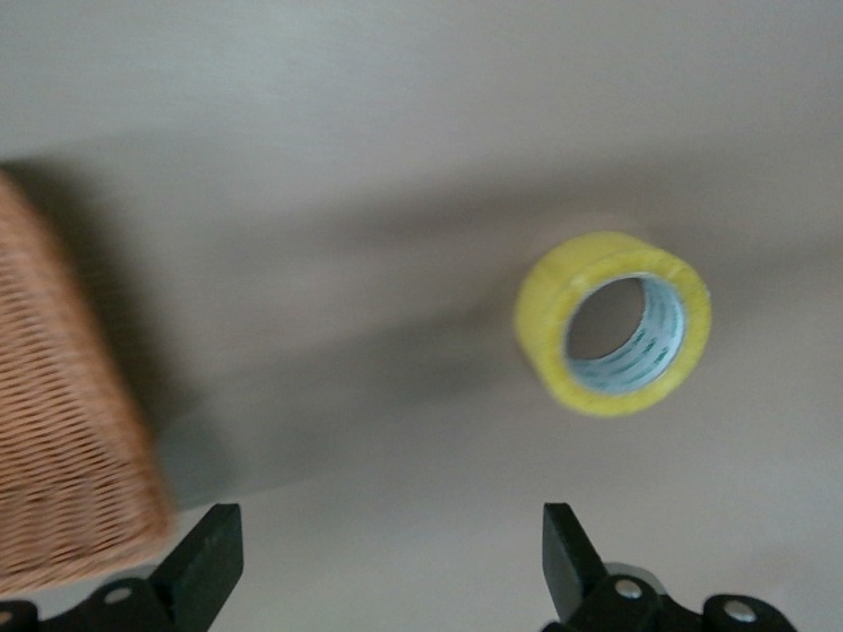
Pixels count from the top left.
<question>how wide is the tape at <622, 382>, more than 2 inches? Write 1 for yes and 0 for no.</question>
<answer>1</answer>
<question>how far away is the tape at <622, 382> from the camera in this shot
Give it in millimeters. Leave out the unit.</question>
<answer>338</answer>
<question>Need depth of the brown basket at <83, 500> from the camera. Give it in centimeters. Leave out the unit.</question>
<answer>32.2</answer>
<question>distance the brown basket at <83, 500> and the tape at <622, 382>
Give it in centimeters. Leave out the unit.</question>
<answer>35.7</answer>
